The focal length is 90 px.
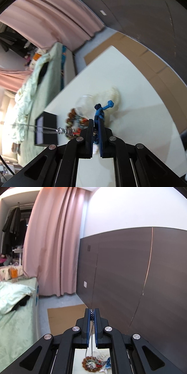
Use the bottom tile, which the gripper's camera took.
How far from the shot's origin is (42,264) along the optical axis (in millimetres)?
1373

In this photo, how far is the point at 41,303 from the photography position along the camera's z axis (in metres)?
1.385

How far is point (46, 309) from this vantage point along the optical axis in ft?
4.128

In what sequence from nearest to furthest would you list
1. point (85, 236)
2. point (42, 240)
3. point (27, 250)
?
point (27, 250), point (42, 240), point (85, 236)

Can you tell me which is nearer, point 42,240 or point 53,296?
point 42,240

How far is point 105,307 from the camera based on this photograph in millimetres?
1058

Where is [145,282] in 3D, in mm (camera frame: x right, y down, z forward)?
(399, 10, 614)

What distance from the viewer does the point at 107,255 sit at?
0.999 meters

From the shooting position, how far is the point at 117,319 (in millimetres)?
881

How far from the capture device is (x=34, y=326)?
19.31 inches

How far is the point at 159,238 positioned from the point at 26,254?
1.602 m

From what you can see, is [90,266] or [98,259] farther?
[90,266]

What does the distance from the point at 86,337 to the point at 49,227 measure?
1.686 metres

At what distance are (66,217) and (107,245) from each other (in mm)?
980

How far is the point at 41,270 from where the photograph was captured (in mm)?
1393

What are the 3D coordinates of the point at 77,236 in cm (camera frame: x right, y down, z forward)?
(-29.0, -81.2, 151.9)

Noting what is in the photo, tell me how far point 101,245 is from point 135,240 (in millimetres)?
504

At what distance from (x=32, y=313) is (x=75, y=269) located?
4.066 feet

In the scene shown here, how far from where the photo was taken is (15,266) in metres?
1.155

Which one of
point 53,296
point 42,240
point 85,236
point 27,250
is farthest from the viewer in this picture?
point 53,296

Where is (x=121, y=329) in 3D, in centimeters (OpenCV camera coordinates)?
(29.6, 50.1, 81.7)

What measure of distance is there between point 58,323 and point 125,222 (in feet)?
4.647

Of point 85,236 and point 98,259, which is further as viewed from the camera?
point 85,236
